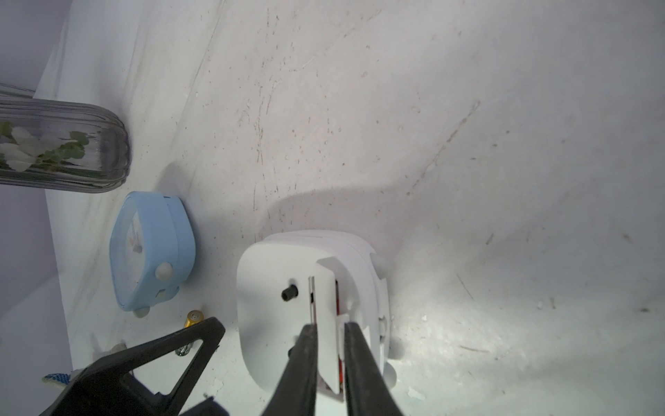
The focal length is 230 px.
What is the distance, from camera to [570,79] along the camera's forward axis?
3.86 inches

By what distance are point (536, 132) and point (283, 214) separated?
151mm

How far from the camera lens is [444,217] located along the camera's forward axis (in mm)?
124

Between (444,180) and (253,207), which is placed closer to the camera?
(444,180)

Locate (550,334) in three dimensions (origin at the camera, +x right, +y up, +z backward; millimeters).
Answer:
(101, -56, -106)

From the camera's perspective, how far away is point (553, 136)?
10.2 centimetres

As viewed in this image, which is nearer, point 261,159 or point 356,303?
point 356,303

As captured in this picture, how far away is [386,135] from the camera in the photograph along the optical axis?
0.448 feet

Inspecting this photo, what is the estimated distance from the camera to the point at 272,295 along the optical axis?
13.5 centimetres

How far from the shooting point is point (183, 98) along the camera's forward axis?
0.232 m

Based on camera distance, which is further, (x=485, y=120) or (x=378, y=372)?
(x=485, y=120)

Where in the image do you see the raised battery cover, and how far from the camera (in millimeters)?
(326, 298), 116 millimeters

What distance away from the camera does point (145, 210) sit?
0.671 ft

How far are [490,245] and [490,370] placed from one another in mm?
60

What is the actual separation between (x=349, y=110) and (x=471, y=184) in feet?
0.262

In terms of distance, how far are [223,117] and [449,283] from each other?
8.22 inches

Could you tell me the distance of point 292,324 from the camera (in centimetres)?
12.9

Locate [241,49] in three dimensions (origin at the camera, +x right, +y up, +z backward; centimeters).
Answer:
(-7.1, 11.7, -19.0)

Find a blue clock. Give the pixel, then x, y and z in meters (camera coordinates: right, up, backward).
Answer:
[151,249], at (-0.145, -0.035, -0.190)
